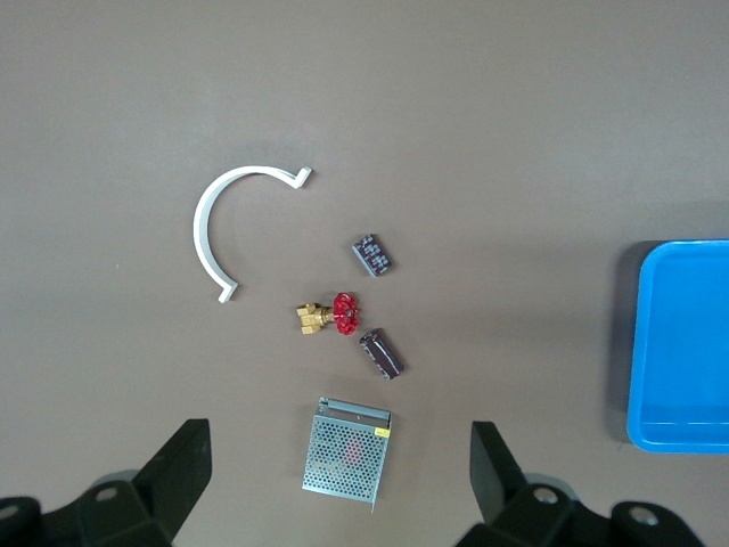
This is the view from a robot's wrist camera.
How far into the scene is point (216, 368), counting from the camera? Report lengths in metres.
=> 0.599m
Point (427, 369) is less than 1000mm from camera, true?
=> Yes
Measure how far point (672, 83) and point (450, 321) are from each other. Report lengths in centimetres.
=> 37.2cm
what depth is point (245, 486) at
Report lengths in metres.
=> 0.628m
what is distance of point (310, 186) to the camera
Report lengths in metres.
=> 0.545m
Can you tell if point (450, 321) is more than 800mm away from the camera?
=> No
